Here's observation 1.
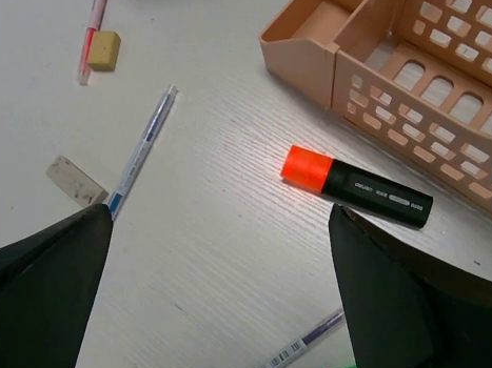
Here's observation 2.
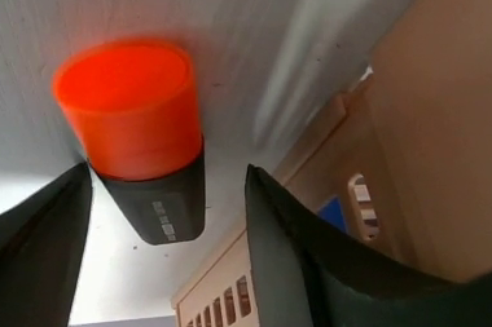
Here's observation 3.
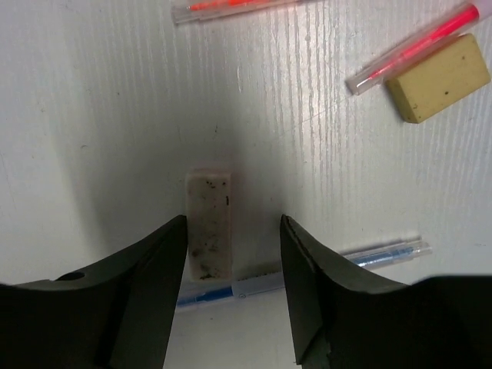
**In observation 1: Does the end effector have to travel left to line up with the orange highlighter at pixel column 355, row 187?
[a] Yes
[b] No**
b

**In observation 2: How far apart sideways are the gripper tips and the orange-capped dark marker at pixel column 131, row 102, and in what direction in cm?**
left: 0.4 cm

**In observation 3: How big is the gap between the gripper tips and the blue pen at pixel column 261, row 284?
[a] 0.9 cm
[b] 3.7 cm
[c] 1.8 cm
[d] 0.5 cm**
b

